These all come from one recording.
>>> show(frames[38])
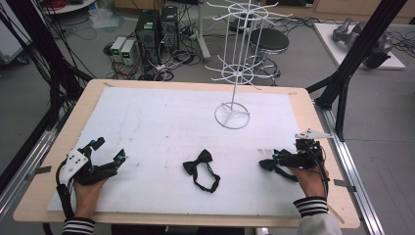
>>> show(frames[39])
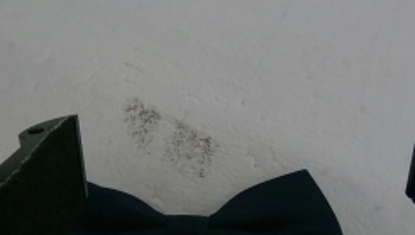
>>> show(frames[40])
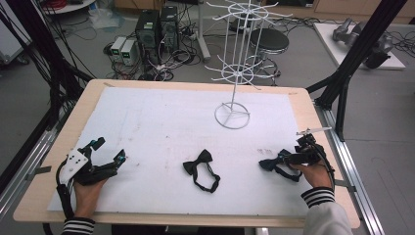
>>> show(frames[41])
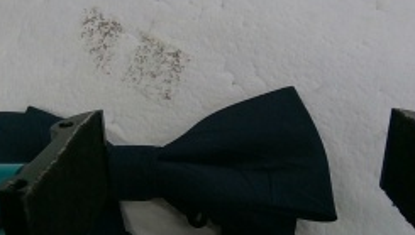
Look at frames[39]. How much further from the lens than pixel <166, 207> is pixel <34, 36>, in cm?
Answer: 4.5 centimetres.
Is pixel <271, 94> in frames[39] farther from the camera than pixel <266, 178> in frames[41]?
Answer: Yes.
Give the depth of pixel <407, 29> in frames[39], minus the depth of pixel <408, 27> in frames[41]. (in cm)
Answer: 7.5 centimetres.
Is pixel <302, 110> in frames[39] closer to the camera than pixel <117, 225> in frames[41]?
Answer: No.
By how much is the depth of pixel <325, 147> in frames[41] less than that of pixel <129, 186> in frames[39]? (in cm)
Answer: 3.5 centimetres.
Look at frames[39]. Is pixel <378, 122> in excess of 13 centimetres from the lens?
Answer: Yes.
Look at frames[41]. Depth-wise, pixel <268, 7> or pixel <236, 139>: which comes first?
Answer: Pixel <236, 139>.
